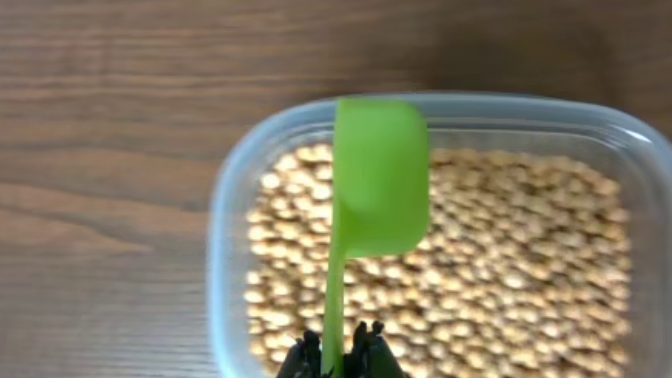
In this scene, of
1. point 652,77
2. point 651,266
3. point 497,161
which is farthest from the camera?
point 652,77

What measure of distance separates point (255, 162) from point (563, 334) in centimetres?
12.7

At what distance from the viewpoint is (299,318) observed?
180 mm

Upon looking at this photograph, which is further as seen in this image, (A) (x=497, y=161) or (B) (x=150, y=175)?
(B) (x=150, y=175)

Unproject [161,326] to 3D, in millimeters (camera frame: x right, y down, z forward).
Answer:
(-86, 68, 242)

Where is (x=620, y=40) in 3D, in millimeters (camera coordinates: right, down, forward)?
(132, -69, 237)

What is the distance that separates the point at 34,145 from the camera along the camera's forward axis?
254mm

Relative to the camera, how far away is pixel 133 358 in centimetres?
24.2

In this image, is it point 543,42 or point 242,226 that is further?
point 543,42

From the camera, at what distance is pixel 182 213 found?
0.246m

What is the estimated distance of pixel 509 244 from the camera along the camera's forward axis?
0.634ft

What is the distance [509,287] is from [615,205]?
0.048 meters

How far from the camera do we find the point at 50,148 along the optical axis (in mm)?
254

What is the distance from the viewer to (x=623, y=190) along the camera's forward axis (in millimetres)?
181

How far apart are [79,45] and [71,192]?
76mm

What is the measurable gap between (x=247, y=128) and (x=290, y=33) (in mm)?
52

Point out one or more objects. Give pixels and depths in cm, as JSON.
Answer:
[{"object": "green scoop", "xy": [378, 182], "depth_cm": 11.4}]

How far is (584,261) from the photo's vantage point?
0.609ft
